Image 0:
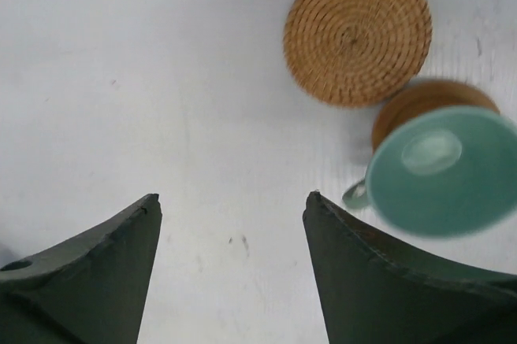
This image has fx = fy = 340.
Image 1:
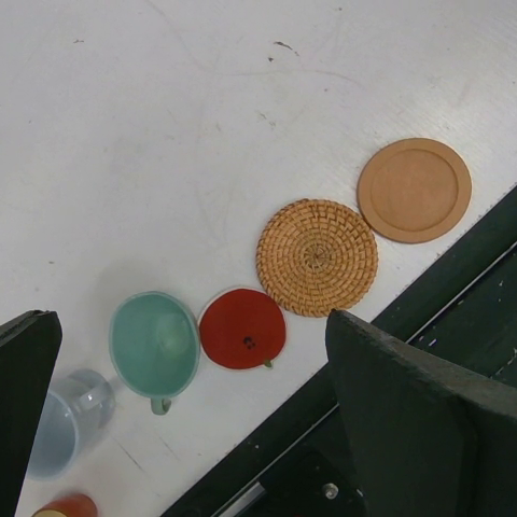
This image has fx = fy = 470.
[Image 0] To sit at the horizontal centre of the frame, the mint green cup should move left.
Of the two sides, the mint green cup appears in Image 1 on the left.
